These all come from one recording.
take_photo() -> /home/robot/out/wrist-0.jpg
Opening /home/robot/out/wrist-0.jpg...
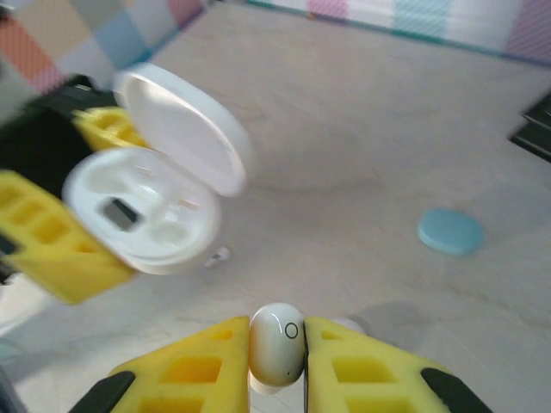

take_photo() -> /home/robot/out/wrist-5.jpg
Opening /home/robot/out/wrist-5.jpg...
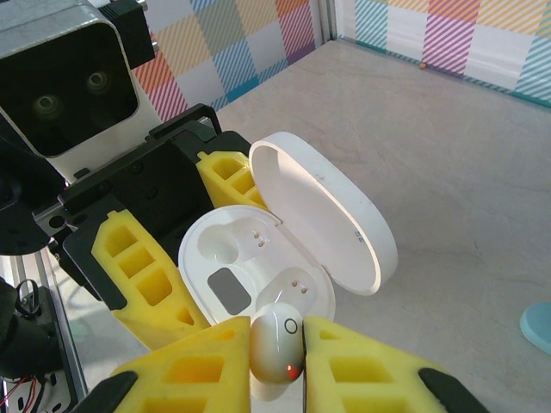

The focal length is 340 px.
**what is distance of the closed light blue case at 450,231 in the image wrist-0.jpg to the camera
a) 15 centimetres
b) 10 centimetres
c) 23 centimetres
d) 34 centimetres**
d

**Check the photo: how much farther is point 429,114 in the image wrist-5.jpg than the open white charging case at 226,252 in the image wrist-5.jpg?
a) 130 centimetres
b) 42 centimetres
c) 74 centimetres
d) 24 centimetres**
b

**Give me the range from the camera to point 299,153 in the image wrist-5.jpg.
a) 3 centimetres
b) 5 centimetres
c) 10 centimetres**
c

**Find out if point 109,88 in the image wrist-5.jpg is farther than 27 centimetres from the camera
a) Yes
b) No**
b

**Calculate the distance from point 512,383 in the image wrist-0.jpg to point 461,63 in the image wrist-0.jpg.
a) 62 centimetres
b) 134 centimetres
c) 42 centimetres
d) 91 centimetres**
c

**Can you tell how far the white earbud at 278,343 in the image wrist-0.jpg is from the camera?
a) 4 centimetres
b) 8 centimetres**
b

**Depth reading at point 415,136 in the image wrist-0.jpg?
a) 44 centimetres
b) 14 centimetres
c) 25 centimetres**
a

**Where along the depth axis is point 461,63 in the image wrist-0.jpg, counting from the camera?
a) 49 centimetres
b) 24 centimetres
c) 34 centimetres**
a

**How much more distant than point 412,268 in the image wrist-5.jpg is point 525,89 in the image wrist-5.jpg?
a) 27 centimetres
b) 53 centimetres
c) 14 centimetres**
c

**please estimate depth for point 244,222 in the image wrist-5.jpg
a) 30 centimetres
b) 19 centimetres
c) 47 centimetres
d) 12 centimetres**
d

